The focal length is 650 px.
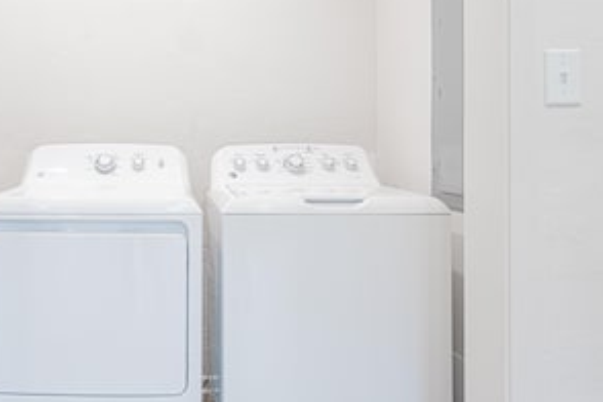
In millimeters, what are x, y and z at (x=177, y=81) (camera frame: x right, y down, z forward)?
(-528, -510, 2671)

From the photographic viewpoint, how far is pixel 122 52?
8.57 ft

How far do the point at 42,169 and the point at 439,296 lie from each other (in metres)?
1.37

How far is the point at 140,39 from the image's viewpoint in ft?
8.60

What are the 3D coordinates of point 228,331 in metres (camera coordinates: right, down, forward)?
(-0.21, 0.36, 1.87)

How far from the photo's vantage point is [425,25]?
7.63 feet

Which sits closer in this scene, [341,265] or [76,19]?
[341,265]

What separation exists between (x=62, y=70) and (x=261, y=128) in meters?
0.89

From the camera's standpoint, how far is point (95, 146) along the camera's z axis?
89.5 inches

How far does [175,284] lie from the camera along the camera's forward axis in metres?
1.83

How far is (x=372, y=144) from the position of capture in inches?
113

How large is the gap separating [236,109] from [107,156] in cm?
69

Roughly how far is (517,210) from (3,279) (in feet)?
4.27

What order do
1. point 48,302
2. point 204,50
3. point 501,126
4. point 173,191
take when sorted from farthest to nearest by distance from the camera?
point 204,50 > point 173,191 > point 48,302 > point 501,126

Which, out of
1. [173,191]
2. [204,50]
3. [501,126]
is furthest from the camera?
[204,50]

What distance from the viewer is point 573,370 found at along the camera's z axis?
1.47m

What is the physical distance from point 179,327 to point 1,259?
0.54 m

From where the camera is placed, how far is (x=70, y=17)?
2557 millimetres

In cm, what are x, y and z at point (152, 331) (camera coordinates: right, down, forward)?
(-42, 37, 182)

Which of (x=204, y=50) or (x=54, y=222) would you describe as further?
(x=204, y=50)

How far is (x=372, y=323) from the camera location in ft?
6.34

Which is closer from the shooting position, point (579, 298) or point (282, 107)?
point (579, 298)

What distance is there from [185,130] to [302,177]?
2.02 feet
